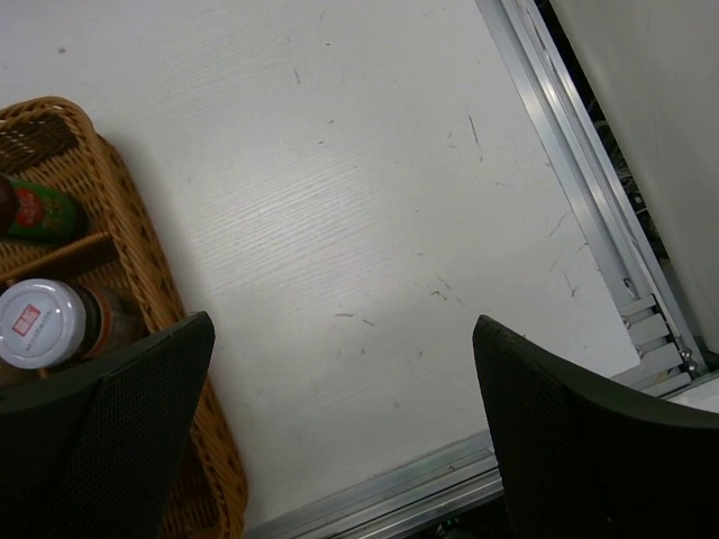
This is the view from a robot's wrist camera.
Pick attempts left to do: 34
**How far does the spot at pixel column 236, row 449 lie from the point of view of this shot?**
about 15.0 in

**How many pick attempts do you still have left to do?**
I have 34 pick attempts left to do.

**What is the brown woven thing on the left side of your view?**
A wicker basket

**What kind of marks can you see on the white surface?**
It has scattered small dark scratches and scuffs.

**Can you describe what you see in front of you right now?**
I'm looking down at a white, scuffed tabletop edged with silver metal rails. On the left is a brown woven basket holding a jar with a white lid and a green-labelled container. My two dark gripper fingers reach in from the bottom corners, with nothing visible between them but the table.

